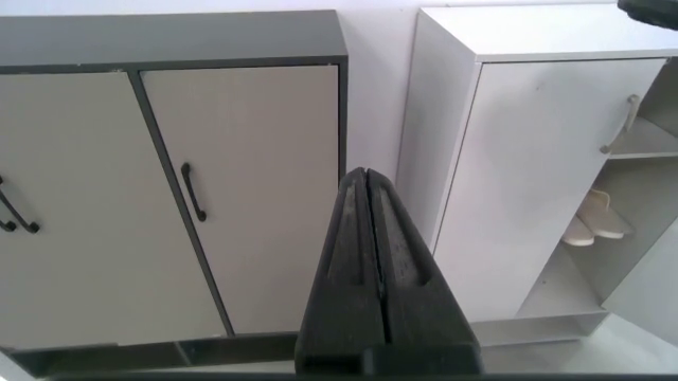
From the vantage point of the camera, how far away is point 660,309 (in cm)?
77.2

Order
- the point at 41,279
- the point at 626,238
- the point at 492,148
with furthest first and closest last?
the point at 626,238, the point at 41,279, the point at 492,148

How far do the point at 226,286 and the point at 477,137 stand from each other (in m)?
0.522

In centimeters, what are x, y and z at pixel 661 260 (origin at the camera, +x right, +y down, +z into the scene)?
(68.0, 13.7, 72.0)

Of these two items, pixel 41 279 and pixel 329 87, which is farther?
pixel 41 279

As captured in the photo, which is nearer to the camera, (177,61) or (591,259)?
(177,61)

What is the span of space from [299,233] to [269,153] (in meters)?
0.163

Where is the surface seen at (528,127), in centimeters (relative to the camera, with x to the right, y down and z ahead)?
(27.7, -9.7, 49.8)

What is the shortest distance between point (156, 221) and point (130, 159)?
0.120m

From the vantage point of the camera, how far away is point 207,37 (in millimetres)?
485

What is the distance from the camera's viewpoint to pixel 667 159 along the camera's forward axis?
69.1cm

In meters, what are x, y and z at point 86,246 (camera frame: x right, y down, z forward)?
(-0.421, 0.086, 0.591)

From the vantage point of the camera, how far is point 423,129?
654mm

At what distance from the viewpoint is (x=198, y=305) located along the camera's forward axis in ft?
2.343

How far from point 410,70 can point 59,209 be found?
2.184ft

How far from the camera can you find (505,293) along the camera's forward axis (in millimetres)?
780

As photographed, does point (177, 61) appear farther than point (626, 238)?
No

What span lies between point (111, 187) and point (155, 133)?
0.414 ft

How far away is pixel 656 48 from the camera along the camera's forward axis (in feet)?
1.446

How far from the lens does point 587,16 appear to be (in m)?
0.578

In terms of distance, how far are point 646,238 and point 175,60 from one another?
94.3 centimetres

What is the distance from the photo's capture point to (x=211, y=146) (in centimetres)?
48.1

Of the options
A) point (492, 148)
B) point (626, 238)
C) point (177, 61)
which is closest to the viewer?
point (177, 61)
